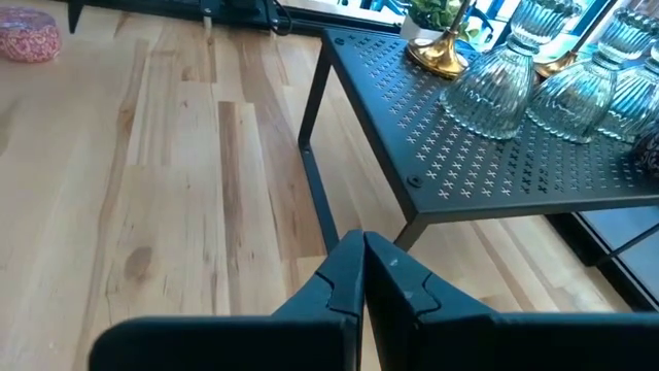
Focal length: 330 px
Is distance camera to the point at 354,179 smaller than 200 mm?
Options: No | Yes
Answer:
No
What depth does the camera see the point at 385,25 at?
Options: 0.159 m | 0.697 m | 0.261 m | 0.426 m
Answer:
0.697 m
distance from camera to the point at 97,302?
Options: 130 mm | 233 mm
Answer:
233 mm
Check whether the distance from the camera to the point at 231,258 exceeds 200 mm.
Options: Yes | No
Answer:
Yes
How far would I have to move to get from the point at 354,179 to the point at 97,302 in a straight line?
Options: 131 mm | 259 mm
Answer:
259 mm
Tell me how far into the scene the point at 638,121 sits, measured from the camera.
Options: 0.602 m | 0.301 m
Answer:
0.301 m
